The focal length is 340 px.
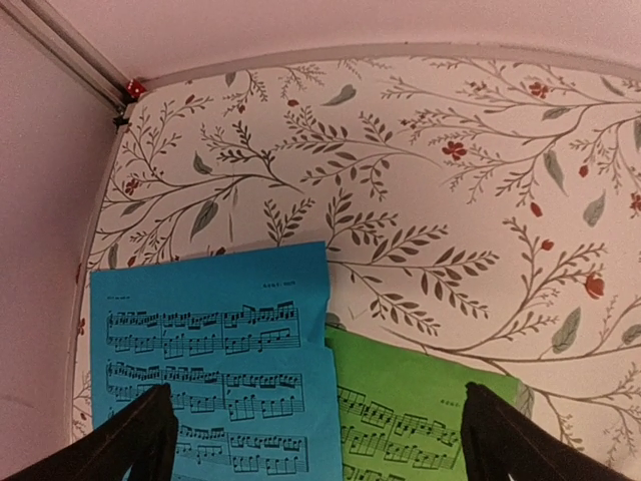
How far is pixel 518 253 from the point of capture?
0.181 m

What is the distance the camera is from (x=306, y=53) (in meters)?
0.266

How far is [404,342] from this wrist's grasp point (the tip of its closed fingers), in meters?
0.104

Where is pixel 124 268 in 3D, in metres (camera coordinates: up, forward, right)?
(-0.026, 0.247, -0.157)

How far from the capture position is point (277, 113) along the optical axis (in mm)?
250

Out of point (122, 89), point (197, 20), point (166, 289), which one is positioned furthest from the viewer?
point (122, 89)

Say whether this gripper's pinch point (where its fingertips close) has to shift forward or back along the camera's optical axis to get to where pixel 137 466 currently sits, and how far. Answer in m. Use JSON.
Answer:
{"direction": "back", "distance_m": 0.020}

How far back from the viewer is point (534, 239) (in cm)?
18.0

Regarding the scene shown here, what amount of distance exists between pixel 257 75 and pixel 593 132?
273mm

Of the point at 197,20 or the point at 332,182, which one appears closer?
the point at 332,182

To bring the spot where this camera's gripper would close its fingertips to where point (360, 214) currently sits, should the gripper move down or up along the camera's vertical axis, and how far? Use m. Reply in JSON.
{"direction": "up", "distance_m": 0.065}

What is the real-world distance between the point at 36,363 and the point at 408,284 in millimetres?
361

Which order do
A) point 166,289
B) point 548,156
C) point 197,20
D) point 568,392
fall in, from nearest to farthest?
point 568,392
point 548,156
point 166,289
point 197,20

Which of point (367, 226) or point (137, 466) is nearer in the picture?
point (137, 466)

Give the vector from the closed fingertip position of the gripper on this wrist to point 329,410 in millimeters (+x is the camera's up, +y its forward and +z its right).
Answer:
(-49, 87, 6)

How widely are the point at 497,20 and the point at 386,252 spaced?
21.4 centimetres

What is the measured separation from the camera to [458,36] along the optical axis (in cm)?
23.6

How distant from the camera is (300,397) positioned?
0.614 feet

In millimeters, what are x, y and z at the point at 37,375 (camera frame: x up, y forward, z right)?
(-144, 251, -289)

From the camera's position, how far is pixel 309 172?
229 millimetres

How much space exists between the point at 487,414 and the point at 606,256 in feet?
0.544

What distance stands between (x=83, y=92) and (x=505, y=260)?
1.428 ft

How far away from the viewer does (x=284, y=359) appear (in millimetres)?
196

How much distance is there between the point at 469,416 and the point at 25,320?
37.3cm

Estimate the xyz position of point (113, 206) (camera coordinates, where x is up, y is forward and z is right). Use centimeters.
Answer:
(2.6, 26.9, -18.3)

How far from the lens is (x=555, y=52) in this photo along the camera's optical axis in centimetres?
21.2

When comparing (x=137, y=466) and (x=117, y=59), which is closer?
(x=137, y=466)
